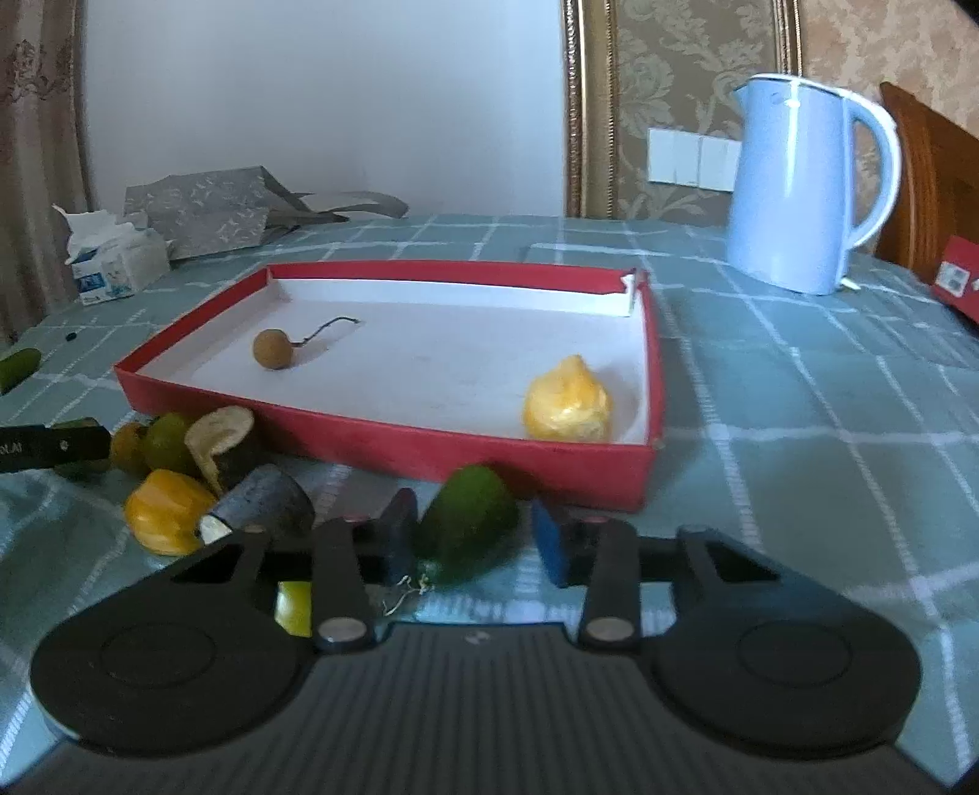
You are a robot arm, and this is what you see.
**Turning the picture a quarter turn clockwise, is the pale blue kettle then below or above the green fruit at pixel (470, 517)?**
Below

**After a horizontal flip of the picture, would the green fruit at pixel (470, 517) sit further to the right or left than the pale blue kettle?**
Right

